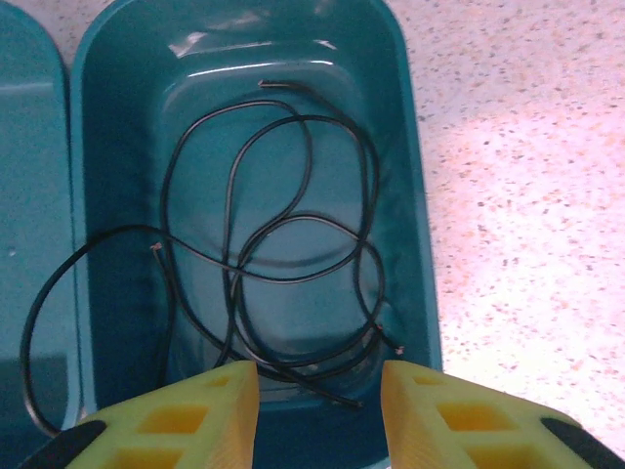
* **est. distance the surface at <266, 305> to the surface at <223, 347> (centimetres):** 3.6
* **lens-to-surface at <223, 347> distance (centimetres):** 23.4
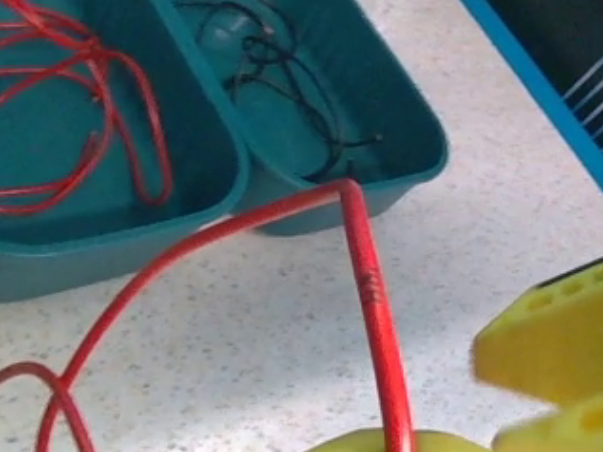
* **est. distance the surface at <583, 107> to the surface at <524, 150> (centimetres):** 15.1
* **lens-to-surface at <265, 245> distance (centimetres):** 45.6
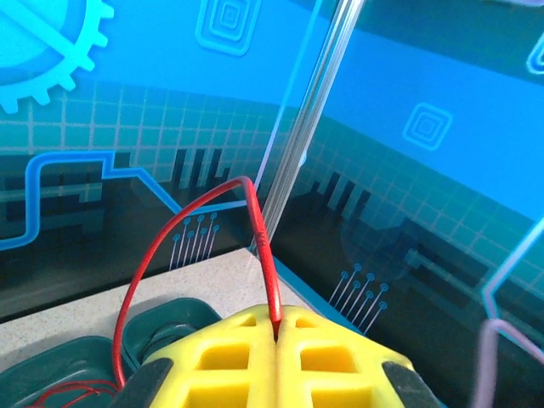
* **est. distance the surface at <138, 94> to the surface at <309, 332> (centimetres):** 51.7
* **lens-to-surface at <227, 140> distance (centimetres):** 68.1
